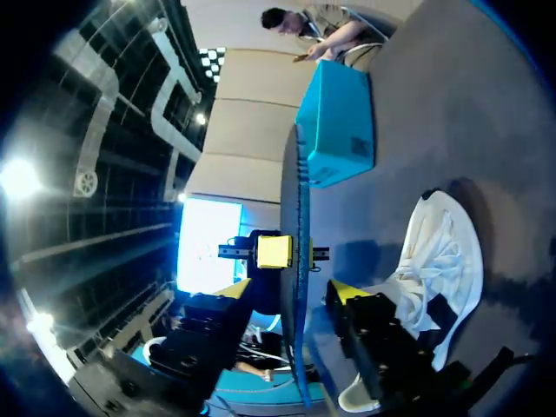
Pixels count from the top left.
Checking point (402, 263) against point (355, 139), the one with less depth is point (402, 263).
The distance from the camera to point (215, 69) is 4.00 m.
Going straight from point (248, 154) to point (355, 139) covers 2.03 m.
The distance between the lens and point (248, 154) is 2.19 m.
